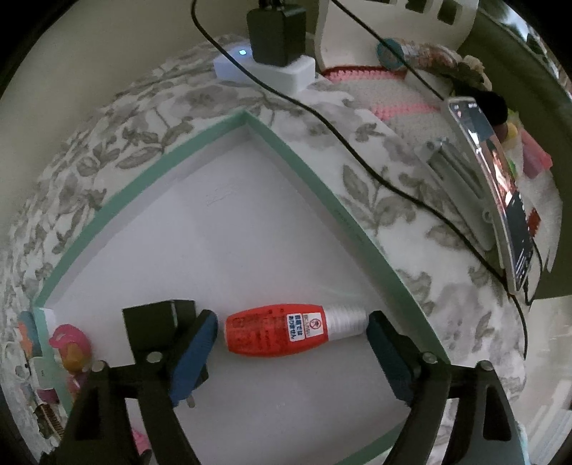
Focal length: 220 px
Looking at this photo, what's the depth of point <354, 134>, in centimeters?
16.5

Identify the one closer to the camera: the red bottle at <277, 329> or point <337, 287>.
red bottle at <277, 329>

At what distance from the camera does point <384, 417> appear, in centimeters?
10.5

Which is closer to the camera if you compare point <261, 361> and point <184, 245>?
point <261, 361>

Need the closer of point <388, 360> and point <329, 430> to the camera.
point <388, 360>

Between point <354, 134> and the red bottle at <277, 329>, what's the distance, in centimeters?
16.5

